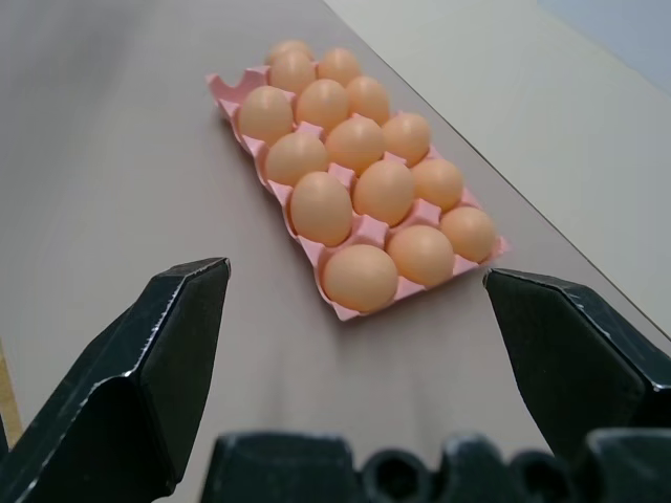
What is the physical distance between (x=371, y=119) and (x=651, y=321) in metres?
0.247

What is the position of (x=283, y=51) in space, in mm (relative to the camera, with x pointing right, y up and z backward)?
(-41, 175, -362)

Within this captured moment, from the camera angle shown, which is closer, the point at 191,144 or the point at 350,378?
the point at 350,378

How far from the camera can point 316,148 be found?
27.5 centimetres

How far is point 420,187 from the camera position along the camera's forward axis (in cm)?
28.4

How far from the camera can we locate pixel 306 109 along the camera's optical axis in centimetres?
31.2

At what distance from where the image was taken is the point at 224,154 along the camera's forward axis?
324 mm

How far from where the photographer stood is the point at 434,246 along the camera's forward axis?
0.807ft

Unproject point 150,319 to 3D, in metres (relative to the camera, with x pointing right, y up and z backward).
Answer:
(-0.028, -0.011, -0.064)

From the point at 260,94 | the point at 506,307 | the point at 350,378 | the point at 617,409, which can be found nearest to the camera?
the point at 617,409

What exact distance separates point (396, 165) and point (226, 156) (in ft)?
0.441

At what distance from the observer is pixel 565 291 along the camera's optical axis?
73 millimetres

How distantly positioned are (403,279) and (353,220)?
0.050 meters

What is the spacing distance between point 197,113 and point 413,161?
0.184 m

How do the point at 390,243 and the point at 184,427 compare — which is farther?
the point at 390,243

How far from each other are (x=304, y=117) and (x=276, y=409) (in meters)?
0.207

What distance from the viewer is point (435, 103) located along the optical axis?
427 mm

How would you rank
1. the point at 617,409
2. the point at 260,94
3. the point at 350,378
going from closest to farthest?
the point at 617,409 < the point at 350,378 < the point at 260,94

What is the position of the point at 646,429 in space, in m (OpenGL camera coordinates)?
(0.045, -0.026, -0.059)

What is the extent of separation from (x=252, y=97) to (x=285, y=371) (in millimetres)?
193

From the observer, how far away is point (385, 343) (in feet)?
0.809

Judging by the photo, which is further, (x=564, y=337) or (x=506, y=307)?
(x=506, y=307)

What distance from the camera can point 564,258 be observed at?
31.8 centimetres
